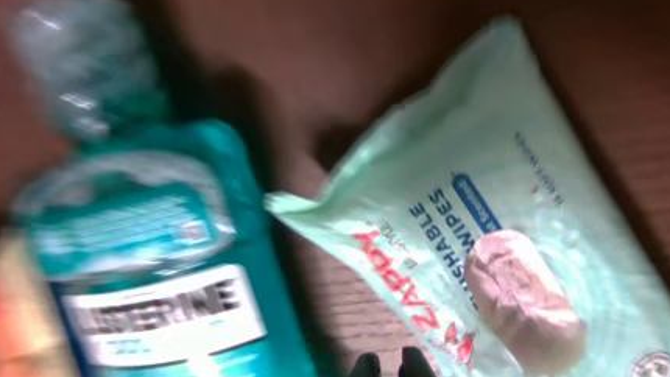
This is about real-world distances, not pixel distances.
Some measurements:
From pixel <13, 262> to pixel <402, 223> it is 11.9 centimeters.
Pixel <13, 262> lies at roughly 16.1 centimeters from the camera.
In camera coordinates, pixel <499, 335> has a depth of 14.9 centimeters.
